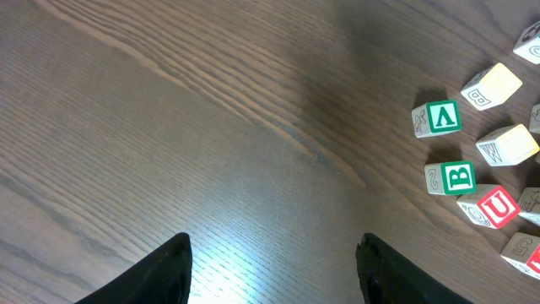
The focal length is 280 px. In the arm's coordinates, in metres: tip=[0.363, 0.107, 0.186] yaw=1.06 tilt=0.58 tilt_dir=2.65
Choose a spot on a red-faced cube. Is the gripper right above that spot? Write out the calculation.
Red-faced cube: at (490, 207)
Spot straight below the gripper: (273, 207)
Offset right in the image ≈ 0.202 m
Offset up in the image ≈ 0.004 m
Image right, in the arm's axes = (cos(yaw), sin(yaw)) = (cos(1.06), sin(1.06)) = (0.489, 0.872)
Image up, in the arm's axes = (-sin(yaw), cos(yaw)) = (-0.872, 0.489)
Move = offset right × image right + offset up × image up = 0.202 × (0.489, 0.872) + 0.004 × (-0.872, 0.489) = (0.095, 0.178) m
Target = tip + move = (0.363, 0.107) + (0.095, 0.178) = (0.458, 0.285) m
Distance to move = √(0.095² + 0.178²) = 0.202 m
Lined up (within 0.02 m)? 0.202 ≥ 0.02, so no
